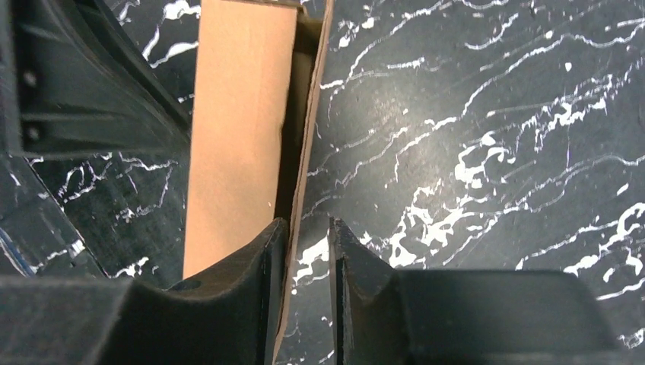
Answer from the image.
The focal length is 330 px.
Prompt: does the spot at [346, 191] sit further than 20 in away from the lens
True or false?
Response: False.

Prompt: Give me the range from the camera to the spot at [112, 112].
Response: 6.6 in.

Prompt: Compared with the spot at [596, 95], is the spot at [86, 63] closer to the camera? True or false?
Response: True.

Prompt: Roughly how far is the spot at [86, 63] from the spot at [220, 170] in the actual scene?
Response: 3.0 in.

Prompt: What is the distance between the camera and the spot at [220, 170]?
Response: 6.9 in.

Prompt: depth of the spot at [461, 259]
Response: 10.5 in.

Prompt: Quick one: depth of the spot at [258, 48]?
Response: 6.3 in.

